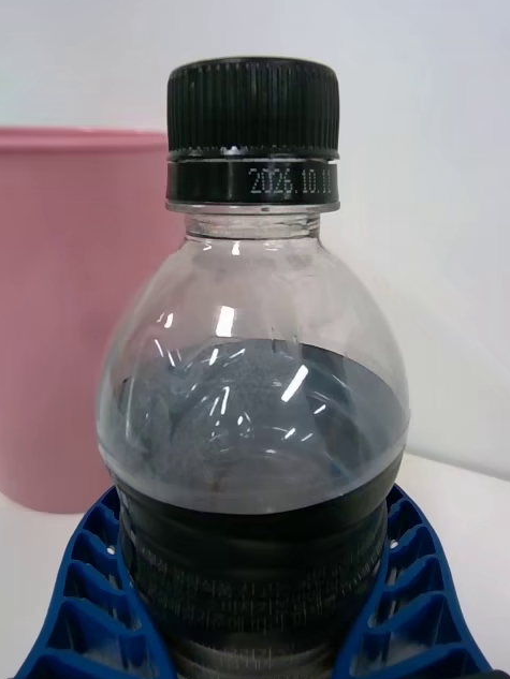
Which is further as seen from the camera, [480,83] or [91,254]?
[480,83]

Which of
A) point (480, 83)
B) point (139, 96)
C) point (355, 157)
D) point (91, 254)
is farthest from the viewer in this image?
point (139, 96)

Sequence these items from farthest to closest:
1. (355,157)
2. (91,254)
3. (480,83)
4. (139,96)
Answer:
1. (139,96)
2. (355,157)
3. (480,83)
4. (91,254)

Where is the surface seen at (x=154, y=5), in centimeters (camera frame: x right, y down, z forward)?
(-6.5, -21.4, 26.8)

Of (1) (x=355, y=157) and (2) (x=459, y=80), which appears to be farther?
(1) (x=355, y=157)

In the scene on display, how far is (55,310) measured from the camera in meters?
0.20

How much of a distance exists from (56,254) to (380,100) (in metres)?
0.20

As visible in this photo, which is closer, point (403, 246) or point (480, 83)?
point (480, 83)

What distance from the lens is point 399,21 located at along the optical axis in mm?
229

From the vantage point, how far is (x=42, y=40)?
305mm

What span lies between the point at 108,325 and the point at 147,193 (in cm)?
7.1

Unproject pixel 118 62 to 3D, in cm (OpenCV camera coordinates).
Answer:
(-9.5, -19.4, 29.2)

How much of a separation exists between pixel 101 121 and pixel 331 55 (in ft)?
0.57

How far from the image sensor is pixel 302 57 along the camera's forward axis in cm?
25.2

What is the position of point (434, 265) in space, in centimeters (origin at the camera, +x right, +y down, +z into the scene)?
(11.6, -4.8, 27.4)

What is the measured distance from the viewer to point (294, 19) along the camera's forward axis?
0.804ft

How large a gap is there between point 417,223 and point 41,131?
0.870 ft

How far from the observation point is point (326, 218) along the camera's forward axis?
28.7 centimetres

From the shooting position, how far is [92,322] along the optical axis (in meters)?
0.22

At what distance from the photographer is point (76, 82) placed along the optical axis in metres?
0.31

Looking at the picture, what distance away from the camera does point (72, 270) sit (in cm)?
19.9

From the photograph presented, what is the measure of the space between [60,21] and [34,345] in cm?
24.3
